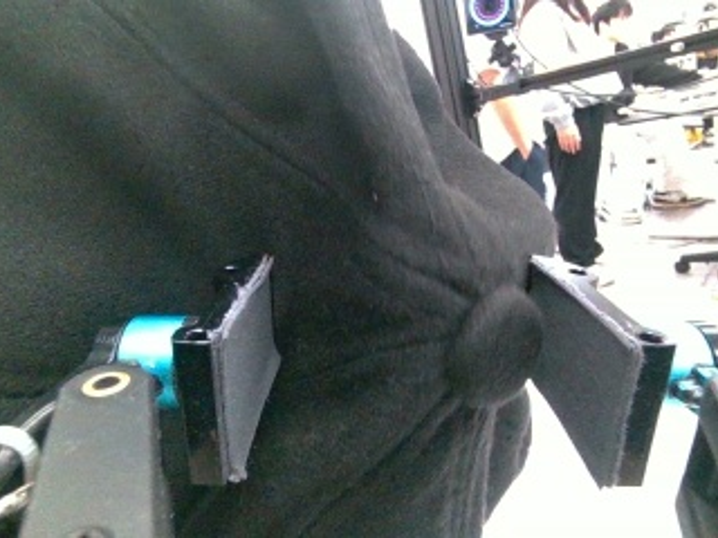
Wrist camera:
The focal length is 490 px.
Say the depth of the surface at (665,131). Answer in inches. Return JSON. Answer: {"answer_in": 123.8}
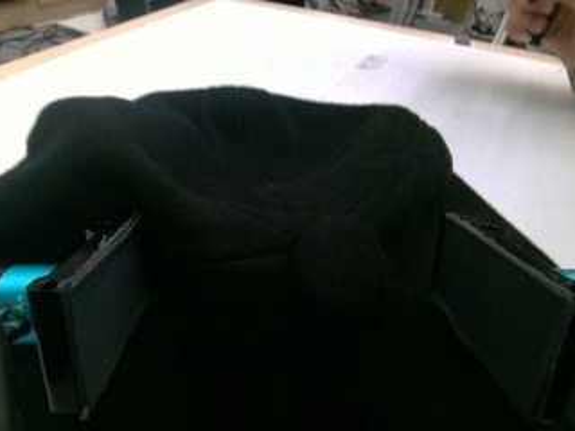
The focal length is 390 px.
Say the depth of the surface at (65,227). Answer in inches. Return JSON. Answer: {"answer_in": 3.6}
